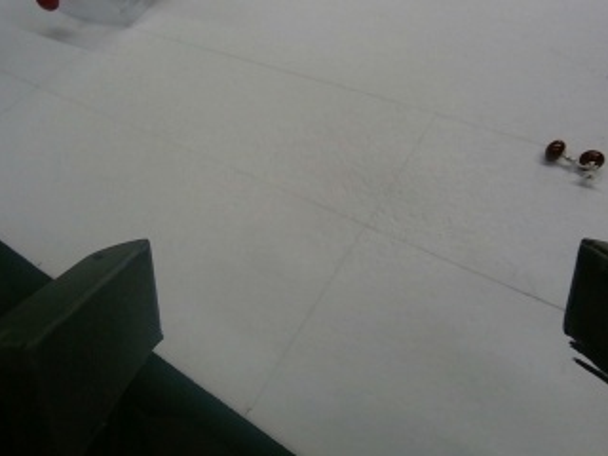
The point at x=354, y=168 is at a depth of 242 millimetres.
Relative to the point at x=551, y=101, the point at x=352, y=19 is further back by 82 millimetres.
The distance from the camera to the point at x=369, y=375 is 180 millimetres.
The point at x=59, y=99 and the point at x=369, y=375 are 313 millimetres apart.
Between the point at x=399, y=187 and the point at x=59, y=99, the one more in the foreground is the point at x=399, y=187.
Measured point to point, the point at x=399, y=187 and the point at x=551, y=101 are 112 millimetres apart.
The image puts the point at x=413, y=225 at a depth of 215 millimetres.
